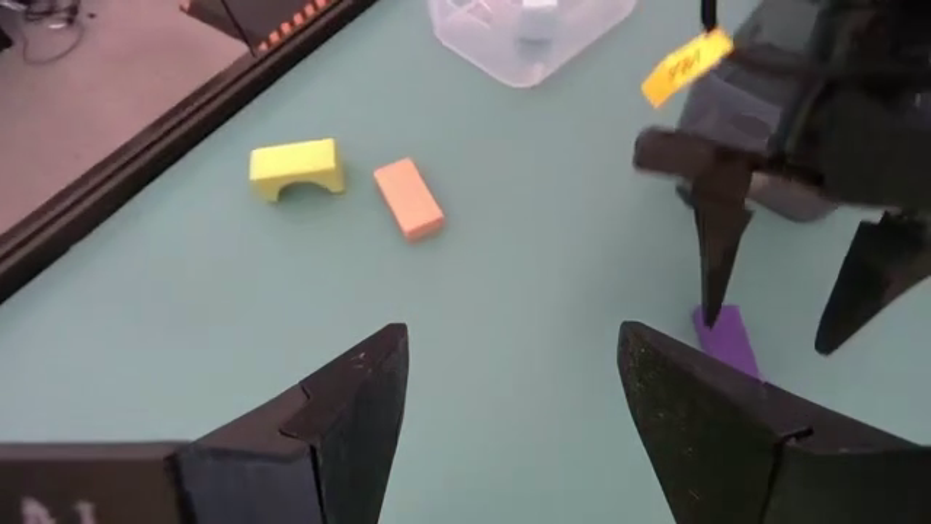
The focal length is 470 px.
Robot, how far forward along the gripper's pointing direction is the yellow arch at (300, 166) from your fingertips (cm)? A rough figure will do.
approximately 24 cm
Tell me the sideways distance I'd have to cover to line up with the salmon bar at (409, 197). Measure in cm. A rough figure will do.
5 cm left
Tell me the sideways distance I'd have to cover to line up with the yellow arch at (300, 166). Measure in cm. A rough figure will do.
13 cm left
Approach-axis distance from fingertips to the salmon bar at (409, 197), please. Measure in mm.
approximately 236 mm
